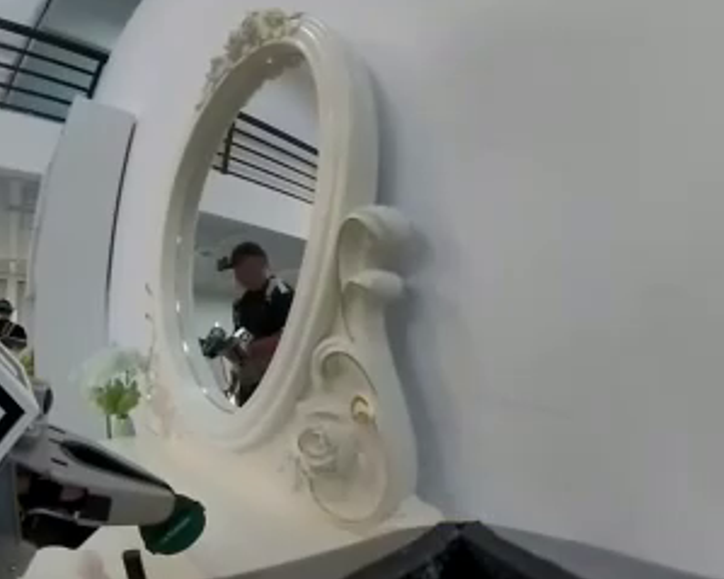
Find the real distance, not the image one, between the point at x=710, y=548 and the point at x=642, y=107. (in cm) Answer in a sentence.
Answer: A string stretched from the point at x=710, y=548 to the point at x=642, y=107 would measure 39.1 cm.
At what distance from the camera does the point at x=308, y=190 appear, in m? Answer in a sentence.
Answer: Looking through the camera, the point at x=308, y=190 is about 0.493 m away.
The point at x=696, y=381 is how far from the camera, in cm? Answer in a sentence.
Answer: The point at x=696, y=381 appears at a camera distance of 19.7 cm.
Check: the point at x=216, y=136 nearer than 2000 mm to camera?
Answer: Yes
